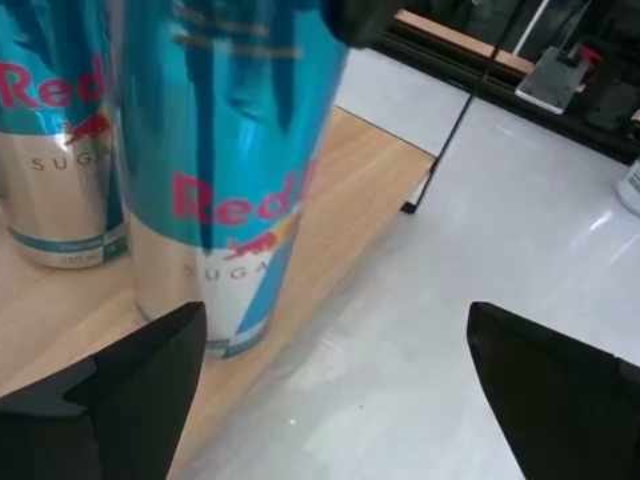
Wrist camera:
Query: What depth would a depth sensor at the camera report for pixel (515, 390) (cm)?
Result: About 8.9 centimetres.
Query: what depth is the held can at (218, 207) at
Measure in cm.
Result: About 10.2 centimetres.
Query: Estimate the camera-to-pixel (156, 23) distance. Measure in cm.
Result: About 7.3 centimetres.
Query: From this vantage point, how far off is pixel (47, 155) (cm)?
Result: About 12.1 centimetres.
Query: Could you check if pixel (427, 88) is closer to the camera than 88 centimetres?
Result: Yes.
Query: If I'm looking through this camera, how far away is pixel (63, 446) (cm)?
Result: About 5.0 centimetres.
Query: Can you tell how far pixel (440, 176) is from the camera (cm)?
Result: About 34.2 centimetres.
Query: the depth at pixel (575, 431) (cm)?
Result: About 7.3 centimetres.
